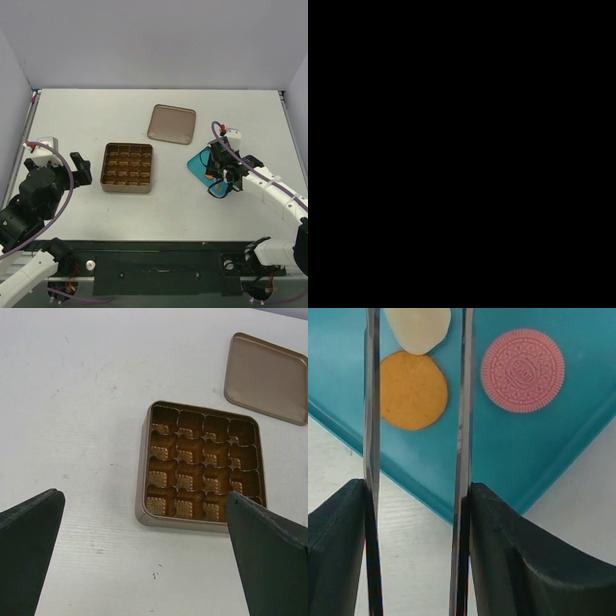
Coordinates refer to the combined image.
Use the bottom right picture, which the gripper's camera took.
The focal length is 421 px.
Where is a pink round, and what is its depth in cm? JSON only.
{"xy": [522, 370], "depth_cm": 22.4}
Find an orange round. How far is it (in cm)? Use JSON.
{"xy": [413, 390], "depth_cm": 22.7}
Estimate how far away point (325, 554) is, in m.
0.083
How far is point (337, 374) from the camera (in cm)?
23.6
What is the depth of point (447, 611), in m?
0.256
